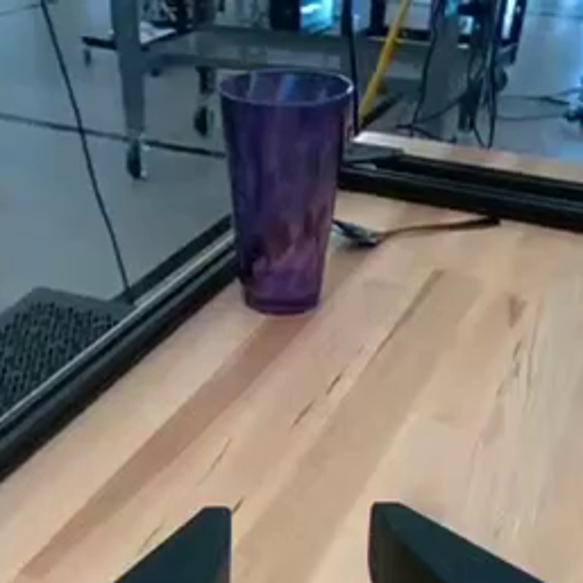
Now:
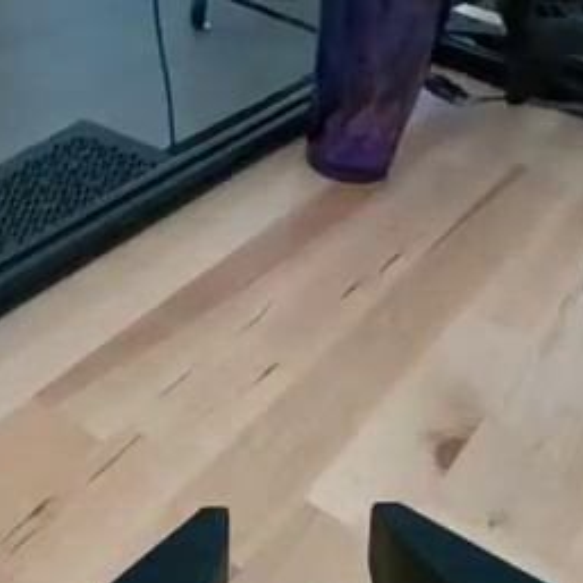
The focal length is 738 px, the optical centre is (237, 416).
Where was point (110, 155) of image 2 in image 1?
[67, 316]
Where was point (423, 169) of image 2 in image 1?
[350, 288]
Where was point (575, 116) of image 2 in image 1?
[479, 216]
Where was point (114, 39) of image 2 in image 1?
[59, 201]
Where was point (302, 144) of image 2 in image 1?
[238, 285]
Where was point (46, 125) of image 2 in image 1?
[6, 290]
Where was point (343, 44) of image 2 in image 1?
[256, 200]
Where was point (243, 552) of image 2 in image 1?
out of view
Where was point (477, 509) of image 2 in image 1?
out of view
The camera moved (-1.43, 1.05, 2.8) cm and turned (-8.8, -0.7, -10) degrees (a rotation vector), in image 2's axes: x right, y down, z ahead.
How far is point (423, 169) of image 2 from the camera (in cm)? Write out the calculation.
In image 1: (350, 288)
Lens distortion: small
Without the rotation = (350, 288) rotated by (8.8, 0.7, 10) degrees = (395, 191)
Parallax in x = 395 − 423 = -28 px
Pixels from centre = 395 − 237 = 158 px
Depth = (focal length × move right − pixels from centre × move ahead) / parallax = (738 × (-1.43) − 158 × 2.8) / (-28) = (-1055.34 − 442.4) / (-28) = -1497.74 / (-28) = 53.5 cm
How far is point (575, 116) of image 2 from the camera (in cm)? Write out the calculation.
In image 1: (479, 216)
Lens distortion: small
Without the rotation = (479, 216) rotated by (8.8, 0.7, 10) degrees = (545, 137)
Parallax in x = 545 − 575 = -30 px
Pixels from centre = 545 − 237 = 308 px
Depth = (focal length × move right − pixels from centre × move ahead) / parallax = (738 × (-1.43) − 308 × 2.8) / (-30) = (-1055.34 − 862.4) / (-30) = -1917.74 / (-30) = 63.9 cm
